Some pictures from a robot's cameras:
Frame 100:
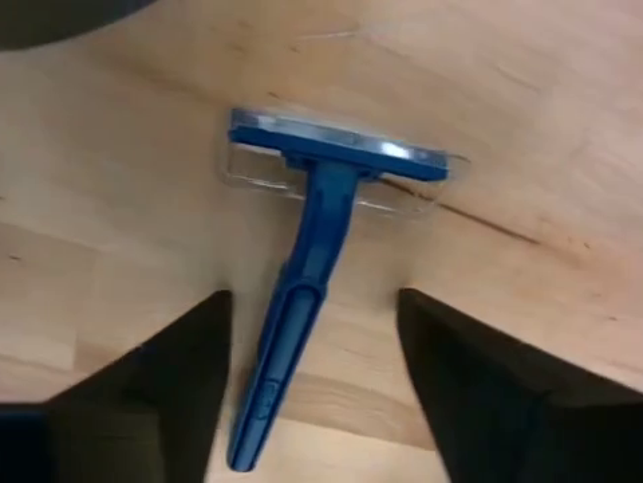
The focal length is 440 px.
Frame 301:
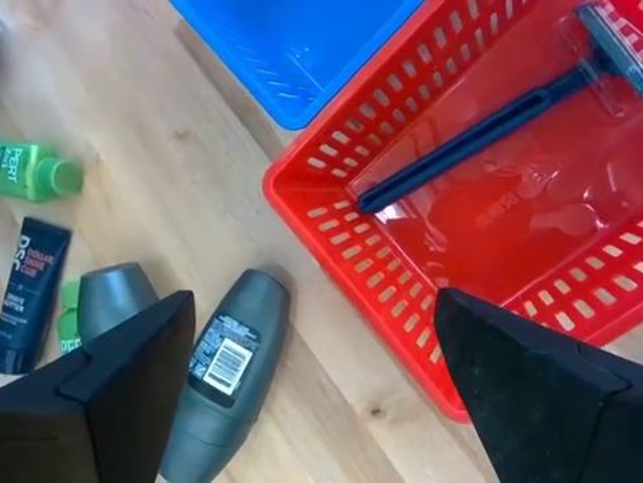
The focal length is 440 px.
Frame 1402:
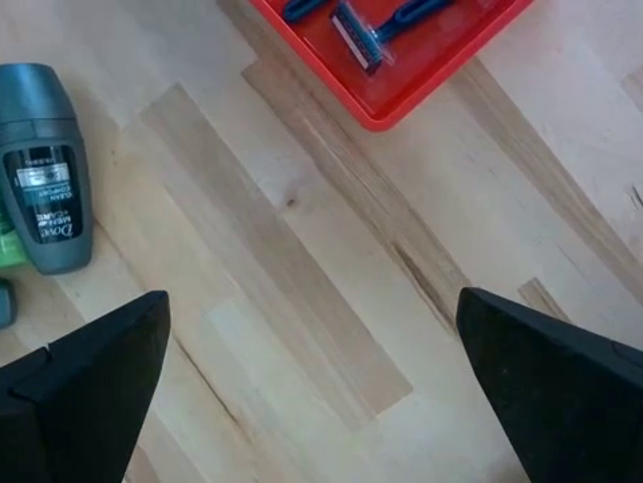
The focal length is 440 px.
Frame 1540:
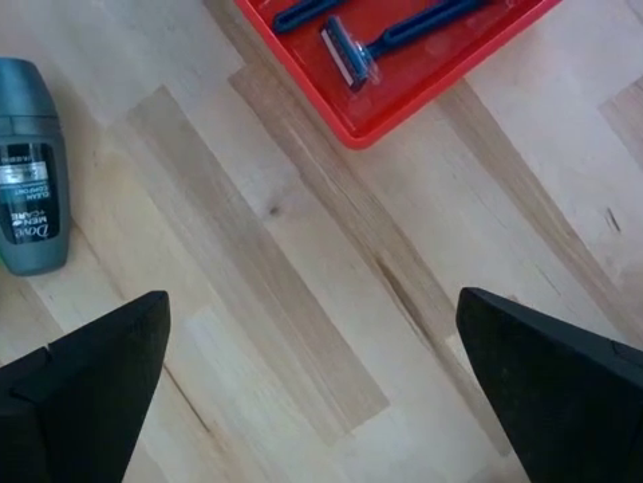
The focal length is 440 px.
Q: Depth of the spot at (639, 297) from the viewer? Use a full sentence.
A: The spot at (639, 297) has a depth from the camera of 0.237 m.
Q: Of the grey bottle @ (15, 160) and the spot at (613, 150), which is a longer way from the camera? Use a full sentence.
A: Between the grey bottle @ (15, 160) and the spot at (613, 150), the one lying at greater depth is the spot at (613, 150).
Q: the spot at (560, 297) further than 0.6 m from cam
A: No.
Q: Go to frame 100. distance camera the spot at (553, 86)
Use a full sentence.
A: The range from the camera to the spot at (553, 86) is 0.084 m.
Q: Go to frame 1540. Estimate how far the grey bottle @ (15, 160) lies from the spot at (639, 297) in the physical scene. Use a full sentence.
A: The distance of the spot at (639, 297) from the grey bottle @ (15, 160) is about 0.324 m.
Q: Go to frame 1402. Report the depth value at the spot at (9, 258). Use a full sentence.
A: From the look of it, the spot at (9, 258) is 0.226 m from the camera.
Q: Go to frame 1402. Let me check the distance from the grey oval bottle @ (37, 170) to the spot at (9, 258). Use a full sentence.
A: Going straight from the grey oval bottle @ (37, 170) to the spot at (9, 258) covers 0.057 m.
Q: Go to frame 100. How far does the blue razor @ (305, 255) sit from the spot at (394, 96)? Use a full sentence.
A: As the crow flies, the spot at (394, 96) to the blue razor @ (305, 255) is 0.035 m.
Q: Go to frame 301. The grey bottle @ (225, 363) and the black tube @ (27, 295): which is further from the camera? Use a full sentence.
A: Of the two, the grey bottle @ (225, 363) and the black tube @ (27, 295), the farther is the black tube.
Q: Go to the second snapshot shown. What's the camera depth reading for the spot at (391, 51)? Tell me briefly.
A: The spot at (391, 51) sits 0.144 m from the camera.
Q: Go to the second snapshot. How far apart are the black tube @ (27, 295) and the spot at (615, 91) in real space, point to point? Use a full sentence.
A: The direct distance between the black tube @ (27, 295) and the spot at (615, 91) works out to 0.332 m.
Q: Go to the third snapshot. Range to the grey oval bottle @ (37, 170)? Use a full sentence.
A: The grey oval bottle @ (37, 170) has a depth from the camera of 0.208 m.
